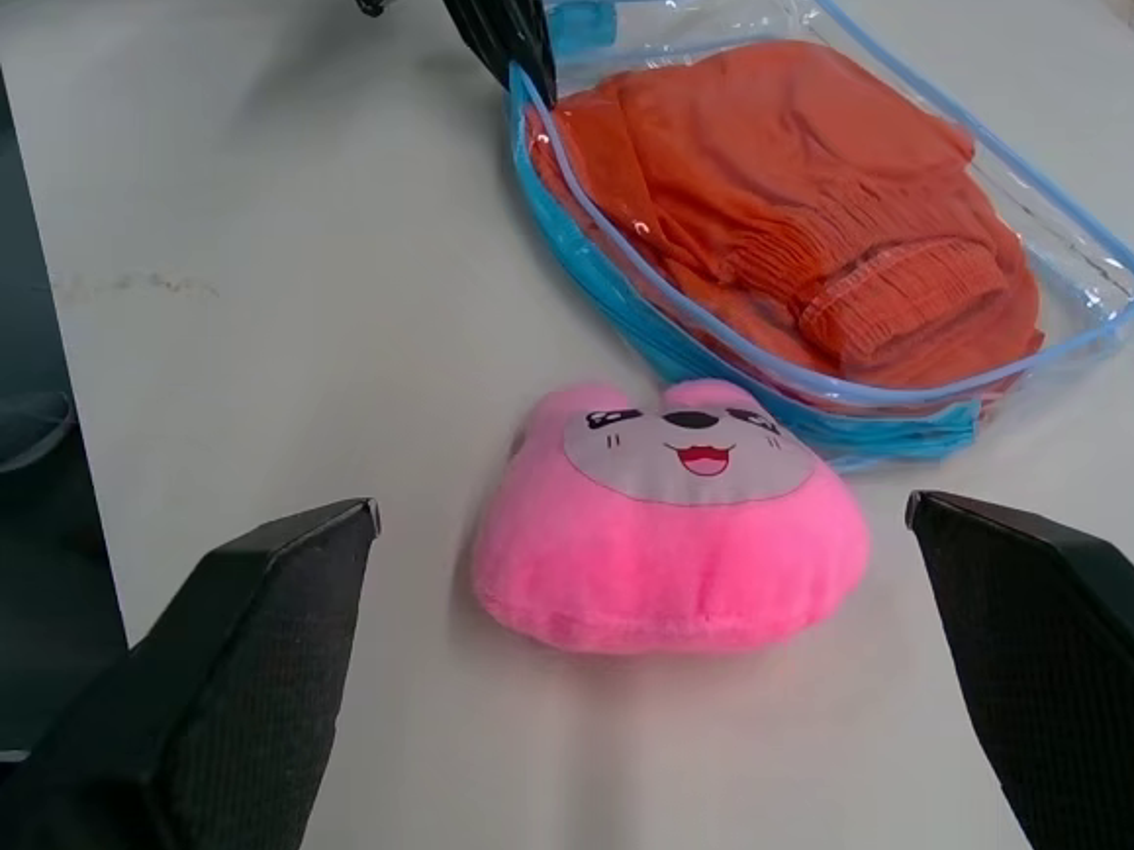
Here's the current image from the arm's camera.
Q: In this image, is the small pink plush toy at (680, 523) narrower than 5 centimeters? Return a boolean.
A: False
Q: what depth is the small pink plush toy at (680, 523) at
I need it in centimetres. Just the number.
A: 16.8
